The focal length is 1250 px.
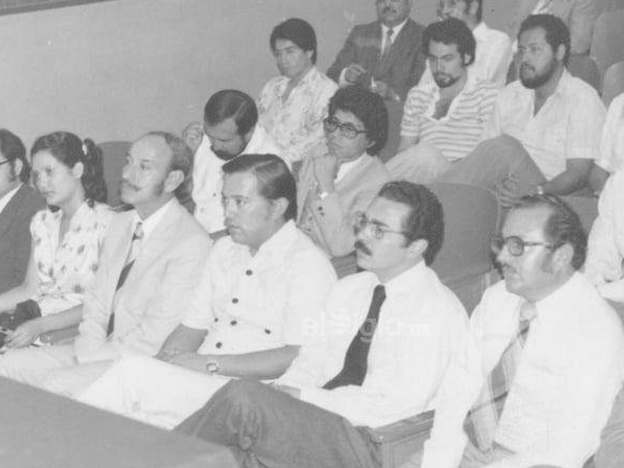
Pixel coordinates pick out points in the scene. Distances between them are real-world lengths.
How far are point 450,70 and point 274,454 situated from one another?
9.35 ft

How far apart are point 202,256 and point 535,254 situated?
1349 millimetres

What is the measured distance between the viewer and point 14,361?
3.93 m

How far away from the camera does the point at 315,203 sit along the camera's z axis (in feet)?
14.7

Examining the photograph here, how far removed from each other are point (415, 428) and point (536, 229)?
0.55m

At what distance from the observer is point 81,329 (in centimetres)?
409

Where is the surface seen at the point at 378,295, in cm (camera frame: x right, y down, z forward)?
(18, 16, 328)

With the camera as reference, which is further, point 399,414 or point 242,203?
point 242,203

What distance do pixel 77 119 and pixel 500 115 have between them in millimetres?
2054

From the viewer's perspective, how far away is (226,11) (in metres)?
6.50

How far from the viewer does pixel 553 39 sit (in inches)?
204

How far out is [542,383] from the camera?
2.89m

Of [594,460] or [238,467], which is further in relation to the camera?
[594,460]

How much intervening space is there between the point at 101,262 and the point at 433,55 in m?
1.99

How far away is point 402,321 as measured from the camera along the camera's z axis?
3179mm

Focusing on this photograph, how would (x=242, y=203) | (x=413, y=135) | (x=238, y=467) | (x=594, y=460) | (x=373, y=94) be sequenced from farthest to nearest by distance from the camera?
(x=413, y=135)
(x=373, y=94)
(x=242, y=203)
(x=594, y=460)
(x=238, y=467)

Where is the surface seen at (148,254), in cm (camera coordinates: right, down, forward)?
(-52, 7, 401)

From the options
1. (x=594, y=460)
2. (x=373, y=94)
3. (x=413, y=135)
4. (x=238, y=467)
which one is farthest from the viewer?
(x=413, y=135)

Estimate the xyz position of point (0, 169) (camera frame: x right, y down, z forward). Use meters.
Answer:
(-1.17, -0.24, 4.70)

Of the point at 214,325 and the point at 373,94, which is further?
the point at 373,94

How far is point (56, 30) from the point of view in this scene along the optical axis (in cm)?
591

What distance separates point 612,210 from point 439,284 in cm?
94

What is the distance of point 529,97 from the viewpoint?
17.4 ft
